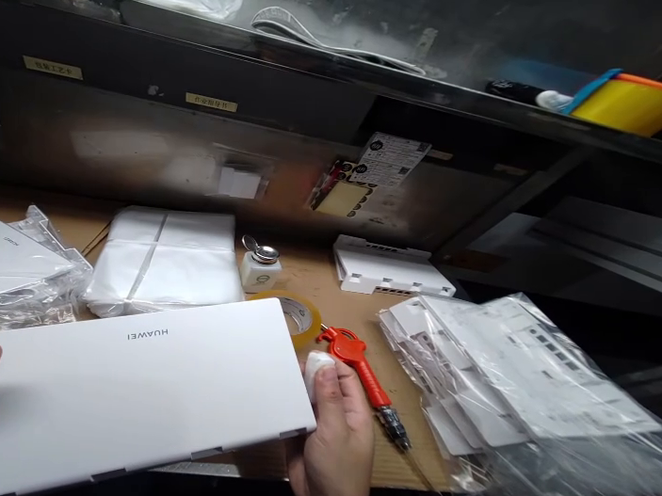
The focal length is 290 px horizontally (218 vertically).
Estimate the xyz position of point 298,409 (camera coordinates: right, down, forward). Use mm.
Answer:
(-24, 162, 216)

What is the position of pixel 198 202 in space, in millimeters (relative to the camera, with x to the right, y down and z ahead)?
(-258, -122, 545)

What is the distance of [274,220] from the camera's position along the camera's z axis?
1.994 ft

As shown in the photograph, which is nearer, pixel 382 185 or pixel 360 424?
pixel 360 424

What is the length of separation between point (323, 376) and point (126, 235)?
16.35 inches

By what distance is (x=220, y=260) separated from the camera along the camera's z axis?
0.46m

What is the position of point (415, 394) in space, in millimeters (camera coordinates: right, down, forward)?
(112, 267, 433)

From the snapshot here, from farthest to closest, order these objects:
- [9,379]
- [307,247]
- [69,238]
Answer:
1. [307,247]
2. [69,238]
3. [9,379]

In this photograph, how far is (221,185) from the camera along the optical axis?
1.677 feet

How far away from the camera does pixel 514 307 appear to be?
0.54 m

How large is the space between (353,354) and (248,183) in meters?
0.41

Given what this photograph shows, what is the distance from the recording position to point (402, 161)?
552 mm

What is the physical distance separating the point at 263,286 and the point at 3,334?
1.067 ft

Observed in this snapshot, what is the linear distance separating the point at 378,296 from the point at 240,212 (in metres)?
0.34

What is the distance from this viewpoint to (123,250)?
39.2 cm

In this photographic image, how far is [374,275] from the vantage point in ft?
1.96

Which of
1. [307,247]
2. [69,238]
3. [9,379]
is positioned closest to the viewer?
[9,379]

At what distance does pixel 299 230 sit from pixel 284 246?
0.06m

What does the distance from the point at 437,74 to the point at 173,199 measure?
48.7 cm

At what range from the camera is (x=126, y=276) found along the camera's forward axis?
356 mm

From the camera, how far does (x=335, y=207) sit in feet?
2.03

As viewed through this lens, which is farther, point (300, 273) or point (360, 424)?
point (300, 273)
